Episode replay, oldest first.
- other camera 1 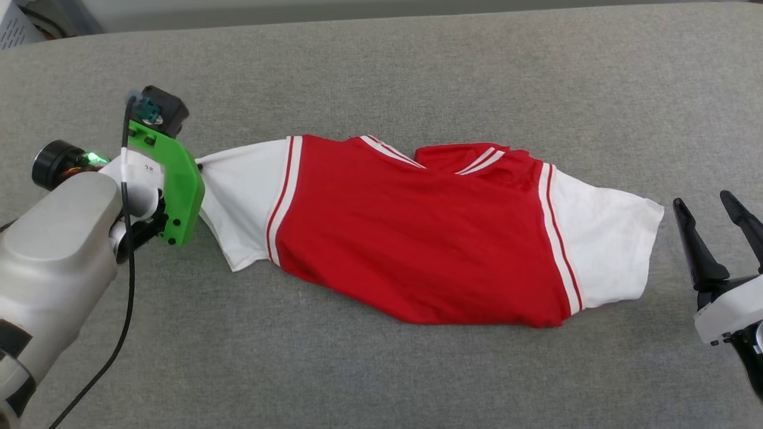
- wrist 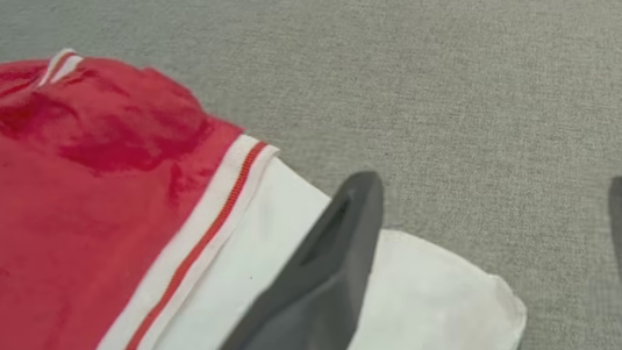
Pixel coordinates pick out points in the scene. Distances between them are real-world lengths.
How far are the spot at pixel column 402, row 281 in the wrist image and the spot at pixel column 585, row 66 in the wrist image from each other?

5.9 inches.

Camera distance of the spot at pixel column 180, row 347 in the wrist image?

7.4 inches.

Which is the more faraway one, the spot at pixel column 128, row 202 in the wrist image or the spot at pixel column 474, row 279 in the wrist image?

The spot at pixel column 128, row 202 in the wrist image.

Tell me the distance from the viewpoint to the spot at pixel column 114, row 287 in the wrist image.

7.8 inches.

